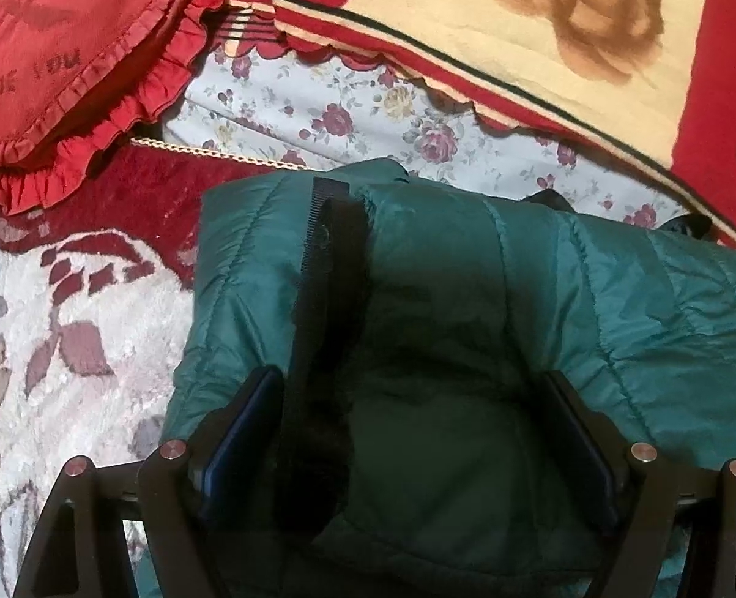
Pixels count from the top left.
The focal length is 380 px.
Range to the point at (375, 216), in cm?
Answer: Roughly 12.7 cm.
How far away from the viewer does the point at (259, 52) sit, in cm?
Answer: Roughly 24.3 cm from the viewpoint.
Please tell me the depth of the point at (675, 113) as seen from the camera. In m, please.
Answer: 0.198 m.
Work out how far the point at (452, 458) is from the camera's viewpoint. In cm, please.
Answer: The camera is 9.5 cm from the point at (452, 458).
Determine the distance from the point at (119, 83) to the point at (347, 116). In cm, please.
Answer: Approximately 20.4 cm.
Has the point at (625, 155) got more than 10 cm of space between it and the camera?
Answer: yes
